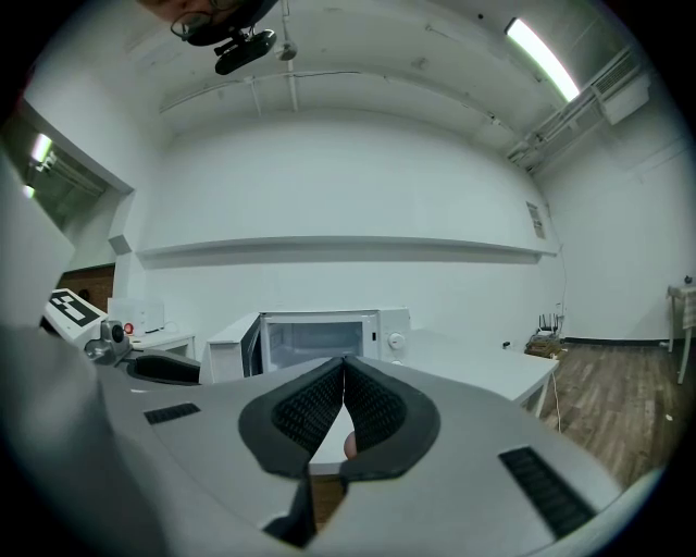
estimated depth of pixel column 353, row 189: 1.15 m
pixel column 392, row 153 distance from viewpoint: 1.27 m
pixel column 464, row 183 observed depth: 1.33 m
Euclidean pixel column 283, row 194–pixel column 392, row 153: 1.02 m
